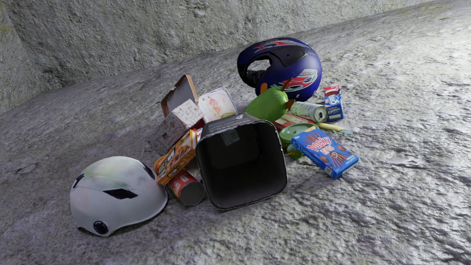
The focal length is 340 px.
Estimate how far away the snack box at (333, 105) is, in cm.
119.2
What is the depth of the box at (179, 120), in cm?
115.8
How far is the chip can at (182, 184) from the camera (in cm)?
93.7
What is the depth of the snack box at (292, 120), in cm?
114.7
